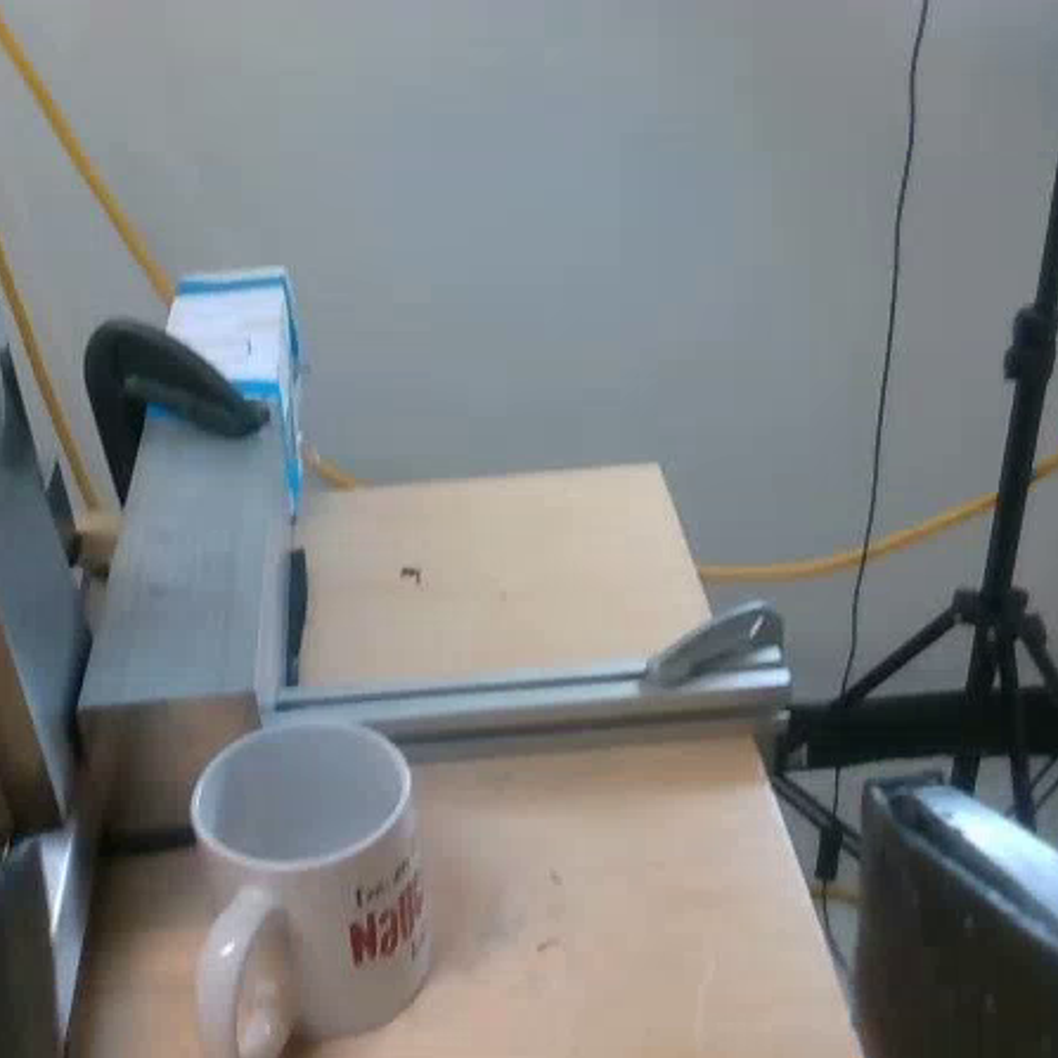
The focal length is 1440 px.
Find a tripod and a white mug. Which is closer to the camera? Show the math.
Tripod: at (995, 609), depth: about 129.5 cm
White mug: at (301, 803), depth: about 57.9 cm
Comparison: 57.9 < 129.5
Closer to the camera: white mug
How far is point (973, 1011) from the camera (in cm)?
9.4
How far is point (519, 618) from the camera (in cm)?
78.2
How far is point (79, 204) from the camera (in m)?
1.38
